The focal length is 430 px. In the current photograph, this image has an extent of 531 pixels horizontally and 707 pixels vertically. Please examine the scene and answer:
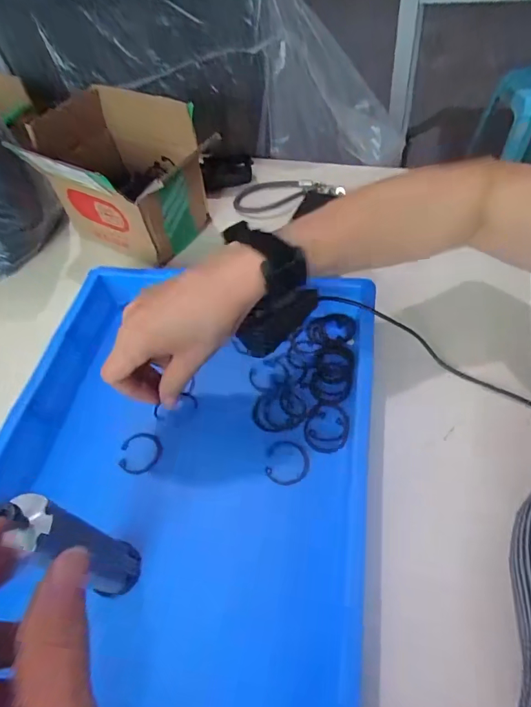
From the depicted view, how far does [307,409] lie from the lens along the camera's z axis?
374mm

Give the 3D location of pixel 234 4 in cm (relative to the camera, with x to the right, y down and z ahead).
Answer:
(-3.8, -42.5, 52.8)

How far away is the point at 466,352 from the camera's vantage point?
1.325 ft

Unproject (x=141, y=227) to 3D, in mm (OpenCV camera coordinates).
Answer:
(-134, -136, 466)

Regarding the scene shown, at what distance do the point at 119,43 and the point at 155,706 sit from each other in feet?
2.407

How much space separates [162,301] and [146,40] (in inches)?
19.33

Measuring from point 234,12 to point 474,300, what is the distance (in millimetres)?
450

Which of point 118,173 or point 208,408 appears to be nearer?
point 208,408

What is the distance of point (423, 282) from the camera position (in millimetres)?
481

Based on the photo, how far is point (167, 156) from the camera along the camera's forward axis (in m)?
0.516

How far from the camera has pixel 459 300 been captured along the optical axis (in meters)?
0.443

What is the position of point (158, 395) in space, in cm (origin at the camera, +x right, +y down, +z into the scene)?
(-8.3, 3.3, 33.3)

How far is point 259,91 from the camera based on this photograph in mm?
585

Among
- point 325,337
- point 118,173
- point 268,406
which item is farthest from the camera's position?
point 118,173

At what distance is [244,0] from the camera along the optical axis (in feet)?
1.713

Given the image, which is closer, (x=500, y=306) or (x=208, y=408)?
(x=208, y=408)

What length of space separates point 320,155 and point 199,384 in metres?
0.442

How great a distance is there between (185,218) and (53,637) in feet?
1.540

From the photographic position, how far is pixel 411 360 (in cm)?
39.0

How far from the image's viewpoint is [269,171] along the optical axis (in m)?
0.622

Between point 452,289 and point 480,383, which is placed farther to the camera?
point 452,289

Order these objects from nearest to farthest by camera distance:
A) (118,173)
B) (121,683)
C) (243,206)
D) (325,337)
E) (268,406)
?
(121,683), (268,406), (325,337), (118,173), (243,206)

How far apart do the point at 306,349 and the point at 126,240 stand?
254 mm
